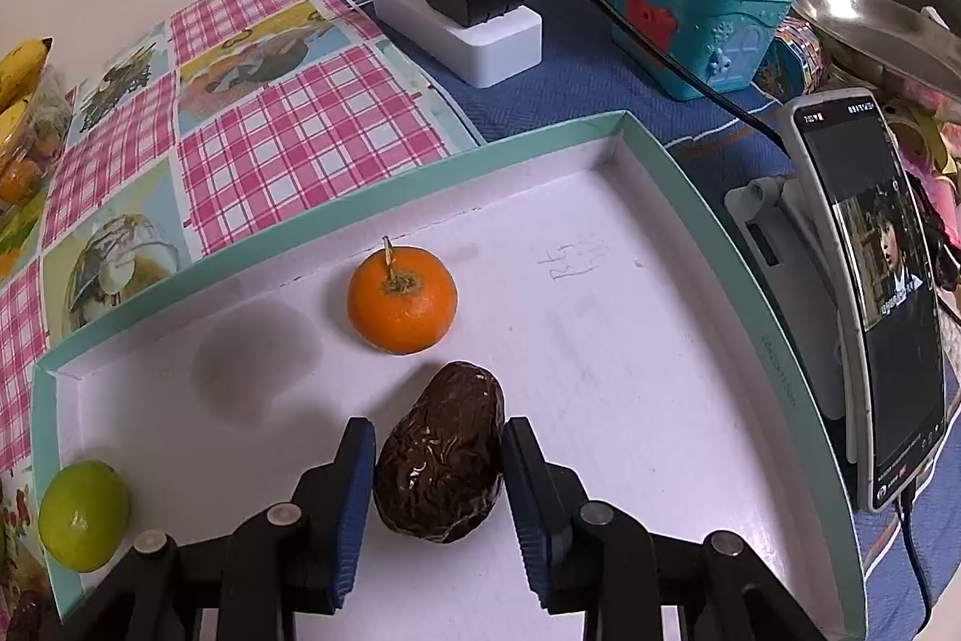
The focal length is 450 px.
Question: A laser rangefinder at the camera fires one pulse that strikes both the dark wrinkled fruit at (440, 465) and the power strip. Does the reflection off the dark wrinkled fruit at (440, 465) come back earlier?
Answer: Yes.

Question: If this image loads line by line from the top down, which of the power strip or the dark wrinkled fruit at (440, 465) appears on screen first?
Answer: The power strip.

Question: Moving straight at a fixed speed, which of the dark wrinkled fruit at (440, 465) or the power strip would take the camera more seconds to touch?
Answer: The power strip.

